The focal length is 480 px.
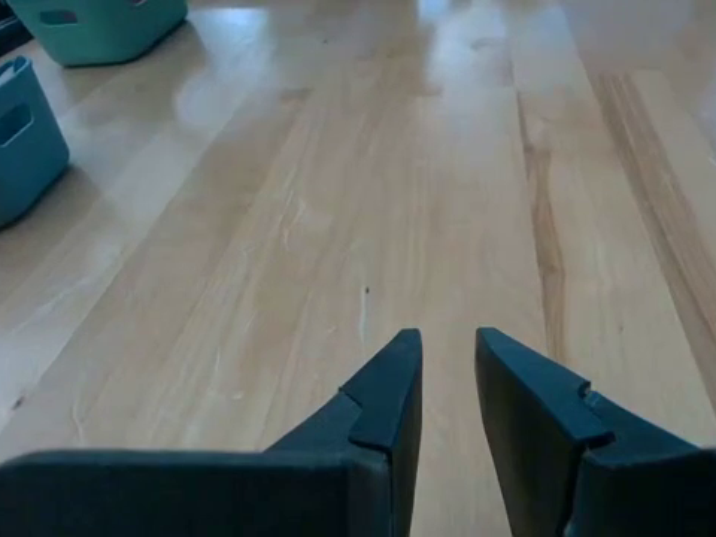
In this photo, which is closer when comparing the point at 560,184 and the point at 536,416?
the point at 536,416

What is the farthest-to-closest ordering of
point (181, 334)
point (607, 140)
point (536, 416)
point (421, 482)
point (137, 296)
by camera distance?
point (607, 140) → point (137, 296) → point (181, 334) → point (421, 482) → point (536, 416)

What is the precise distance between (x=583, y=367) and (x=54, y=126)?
310 mm

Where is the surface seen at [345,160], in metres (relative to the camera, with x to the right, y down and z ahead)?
(-0.006, -0.060, 0.271)

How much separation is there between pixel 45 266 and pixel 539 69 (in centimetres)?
31.3

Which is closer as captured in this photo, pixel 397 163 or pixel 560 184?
pixel 560 184

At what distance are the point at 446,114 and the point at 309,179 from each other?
0.321 ft

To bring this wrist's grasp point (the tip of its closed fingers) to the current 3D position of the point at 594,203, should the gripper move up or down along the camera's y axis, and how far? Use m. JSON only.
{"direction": "up", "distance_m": 0.050}

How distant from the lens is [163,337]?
19.6cm

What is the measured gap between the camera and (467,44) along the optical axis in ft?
1.21

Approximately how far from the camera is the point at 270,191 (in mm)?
259

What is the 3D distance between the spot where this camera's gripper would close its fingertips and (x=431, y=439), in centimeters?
4.9

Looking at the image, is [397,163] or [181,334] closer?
[181,334]

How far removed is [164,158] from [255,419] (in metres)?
0.20

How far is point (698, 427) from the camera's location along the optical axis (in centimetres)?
13.3

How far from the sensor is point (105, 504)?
0.124 ft

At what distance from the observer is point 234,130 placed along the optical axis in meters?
0.32

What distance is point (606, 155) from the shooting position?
0.778 feet

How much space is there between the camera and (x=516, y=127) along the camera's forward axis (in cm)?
26.9

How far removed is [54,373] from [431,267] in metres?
0.15

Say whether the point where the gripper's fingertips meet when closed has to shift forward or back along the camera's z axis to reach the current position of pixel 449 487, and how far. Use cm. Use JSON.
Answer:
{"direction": "forward", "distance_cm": 2.6}

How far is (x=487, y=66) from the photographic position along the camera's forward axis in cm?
33.5

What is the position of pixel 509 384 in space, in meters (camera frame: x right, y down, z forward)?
(0.025, 0.019, 0.079)

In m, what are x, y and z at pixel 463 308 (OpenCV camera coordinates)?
(0.040, 0.015, 0.181)

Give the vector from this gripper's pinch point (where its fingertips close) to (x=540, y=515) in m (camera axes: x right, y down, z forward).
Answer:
(0.006, 0.015, -0.041)

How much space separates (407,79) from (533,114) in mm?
99

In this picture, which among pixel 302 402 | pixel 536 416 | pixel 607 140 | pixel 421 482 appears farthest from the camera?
pixel 607 140
